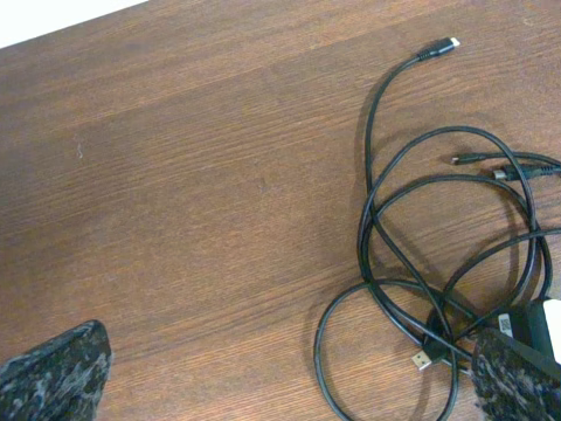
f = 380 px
* **viewer distance to the spot at (194, 116):** 436 mm
* **lens-to-spot at (310, 365) distance:** 344 mm
* **range to the spot at (202, 335):** 366 mm
* **spatial distance the spot at (202, 335) to the spot at (244, 305):** 48 mm
* **the spot at (97, 237) depth from viewpoint:** 411 mm
* **the spot at (187, 347) camera depth:** 364 mm
